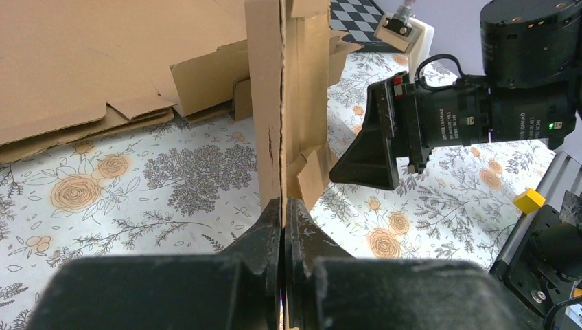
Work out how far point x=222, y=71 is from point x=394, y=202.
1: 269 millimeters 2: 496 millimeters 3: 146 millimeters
1
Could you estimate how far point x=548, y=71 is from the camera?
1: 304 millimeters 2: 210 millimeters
2
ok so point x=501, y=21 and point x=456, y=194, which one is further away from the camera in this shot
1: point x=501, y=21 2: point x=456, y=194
2
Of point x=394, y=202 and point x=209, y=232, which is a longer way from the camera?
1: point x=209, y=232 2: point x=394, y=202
2
